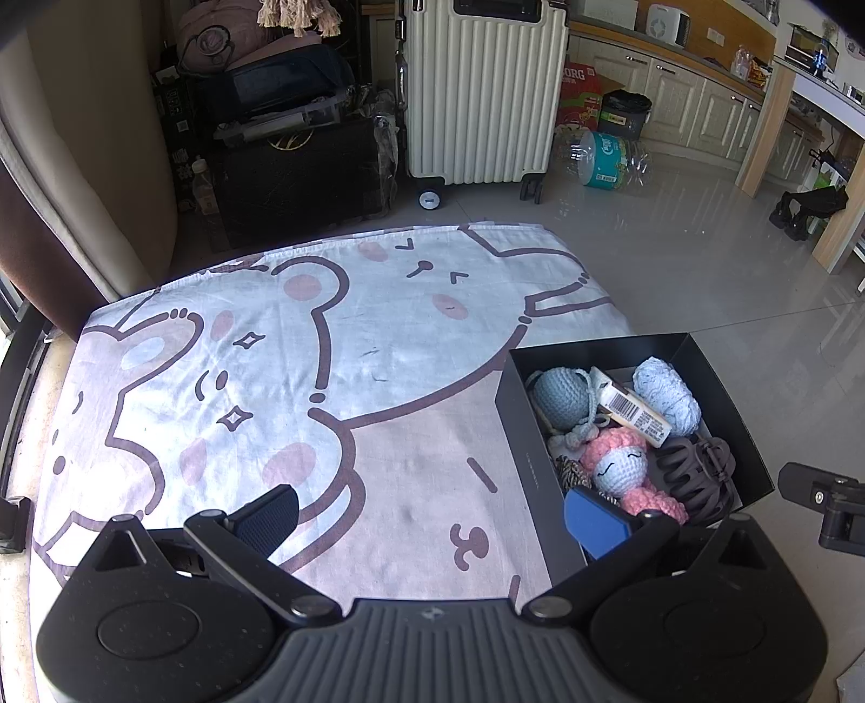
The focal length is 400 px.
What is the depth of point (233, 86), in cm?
60.2
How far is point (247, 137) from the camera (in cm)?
62.1
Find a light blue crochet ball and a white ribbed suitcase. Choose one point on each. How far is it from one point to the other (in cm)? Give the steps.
Light blue crochet ball: at (560, 391), depth ≈ 30.3 cm
White ribbed suitcase: at (479, 81), depth ≈ 65.3 cm
Gap across the image ≈ 65.3 cm
Depth gap = 65.3 − 30.3 = 35.0 cm
Distance = √(gap across the image² + depth gap²) = √(65.3² + 35.0²) = 74.1 cm
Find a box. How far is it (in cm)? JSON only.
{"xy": [620, 352], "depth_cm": 33.8}
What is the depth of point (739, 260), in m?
0.872
